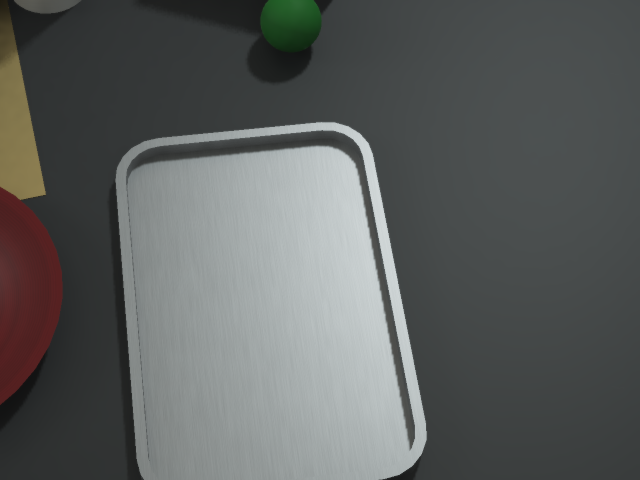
Operator: From this vantage point, how far off is the ball at pixel [291, 24]? Use cm.
Robot: roughly 92.8cm
Operator: depth of point [581, 56]
Use cm.
Robot: roughly 96.7cm
Operator: How far away does the tray at pixel [265, 309] sit from the point where this was shot? Use cm.
Robot: roughly 84.9cm
Operator: Estimate the true distance between the tray at pixel [265, 309] and the ball at pixel [291, 24]. Use cm.
Robot: roughly 20.7cm
Operator: Which is at less depth: point [57, 276] or point [421, 42]?
Robot: point [57, 276]
